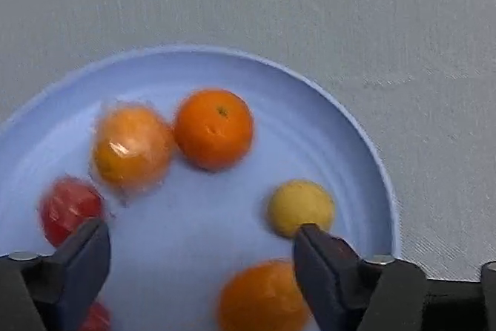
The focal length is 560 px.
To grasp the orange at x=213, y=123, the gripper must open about 1.4 inches.
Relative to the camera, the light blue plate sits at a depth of 9.8 inches.
